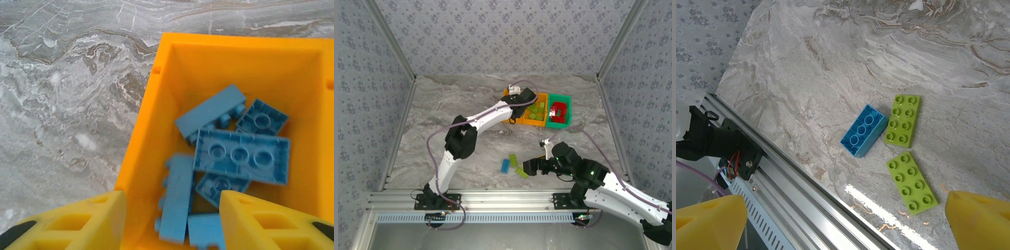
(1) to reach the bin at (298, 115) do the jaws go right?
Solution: Yes.
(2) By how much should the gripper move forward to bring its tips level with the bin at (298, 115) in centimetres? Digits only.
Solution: 7.2
